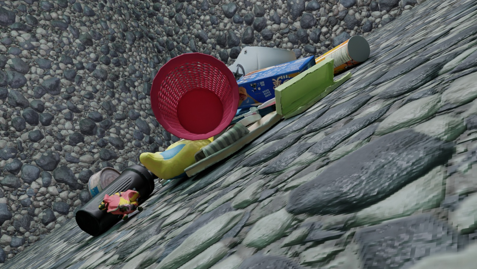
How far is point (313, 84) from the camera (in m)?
0.738
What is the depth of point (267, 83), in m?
0.887
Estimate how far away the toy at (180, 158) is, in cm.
85.6
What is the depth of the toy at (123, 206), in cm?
73.5
